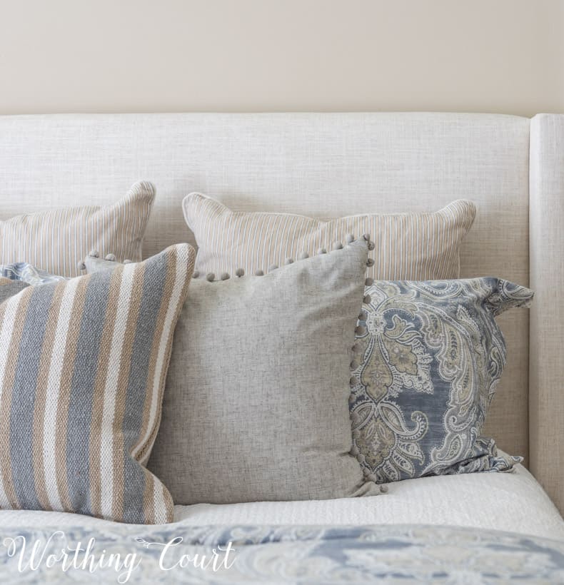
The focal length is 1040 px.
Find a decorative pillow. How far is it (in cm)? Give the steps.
Position in the image: (264, 386)
Opposite edges: (223, 501), (311, 257)
Apparent size = √((311 − 223)² + (501 − 257)²) = 259 px
Actual size ≈ 51.6 cm
Depth = focal length × actual size / apparent size = 1040 × 51.6 / 259 = 207.2 cm
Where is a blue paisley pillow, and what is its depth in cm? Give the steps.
Position in the image: (428, 376)
Opposite edges: (404, 479), (452, 280)
Apparent size = √((452 − 404)² + (479 − 280)²) = 205 px
Actual size ≈ 43.5 cm
Depth = focal length × actual size / apparent size = 1040 × 43.5 / 205 = 220.7 cm
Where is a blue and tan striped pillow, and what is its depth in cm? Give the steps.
Position in the image: (310, 235)
Opposite edges: (188, 227), (458, 242)
Apparent size = √((458 − 188)² + (242 − 227)²) = 270 px
Actual size ≈ 64.6 cm
Depth = focal length × actual size / apparent size = 1040 × 64.6 / 270 = 248.8 cm
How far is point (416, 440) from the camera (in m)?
2.185
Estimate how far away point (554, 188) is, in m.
2.583
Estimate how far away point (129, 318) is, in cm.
203.0
